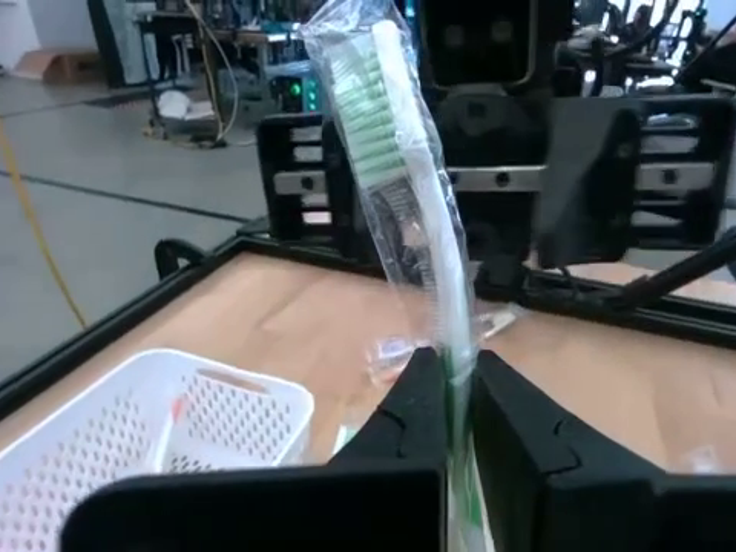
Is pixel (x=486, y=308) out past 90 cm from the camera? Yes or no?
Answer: No.
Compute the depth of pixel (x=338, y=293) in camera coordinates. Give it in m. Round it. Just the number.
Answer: 0.61
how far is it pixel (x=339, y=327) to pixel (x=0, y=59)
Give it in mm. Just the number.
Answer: 7492
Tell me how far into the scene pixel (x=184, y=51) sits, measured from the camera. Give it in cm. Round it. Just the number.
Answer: 497
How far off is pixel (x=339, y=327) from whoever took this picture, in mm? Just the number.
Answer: 555
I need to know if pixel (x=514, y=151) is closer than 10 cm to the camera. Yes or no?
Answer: No.
